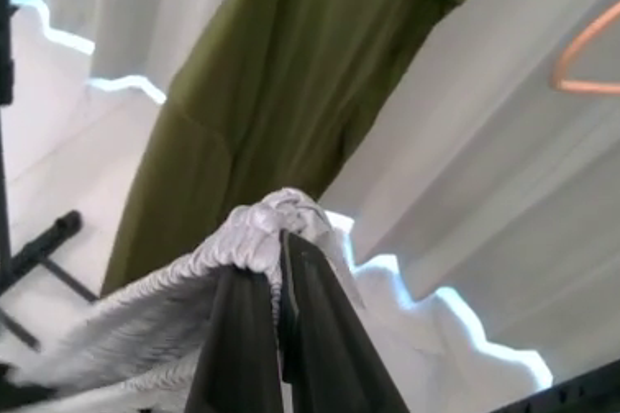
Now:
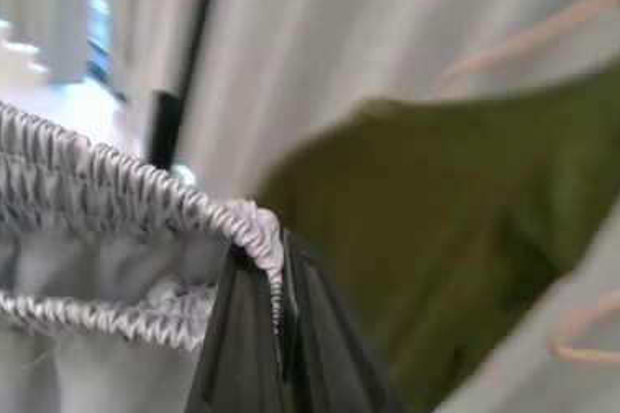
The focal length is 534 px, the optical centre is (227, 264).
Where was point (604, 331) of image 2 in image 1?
[506, 125]
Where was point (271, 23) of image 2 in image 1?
out of view
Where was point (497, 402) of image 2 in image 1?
[405, 212]
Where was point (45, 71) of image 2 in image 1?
out of view
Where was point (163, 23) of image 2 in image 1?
out of view
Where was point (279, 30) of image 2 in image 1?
out of view
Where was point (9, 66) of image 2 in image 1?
out of view
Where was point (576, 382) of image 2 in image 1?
[479, 181]
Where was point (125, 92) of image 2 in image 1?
out of view
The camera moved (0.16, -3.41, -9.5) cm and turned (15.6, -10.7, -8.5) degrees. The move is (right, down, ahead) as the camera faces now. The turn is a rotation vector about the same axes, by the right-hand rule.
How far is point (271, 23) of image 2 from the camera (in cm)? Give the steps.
Same point in image 1: out of view, so can't triangulate
Depth by eye ≈ 127.3 cm
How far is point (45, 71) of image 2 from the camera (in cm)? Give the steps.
Same point in image 1: out of view, so can't triangulate
Depth by eye ≈ 190.5 cm
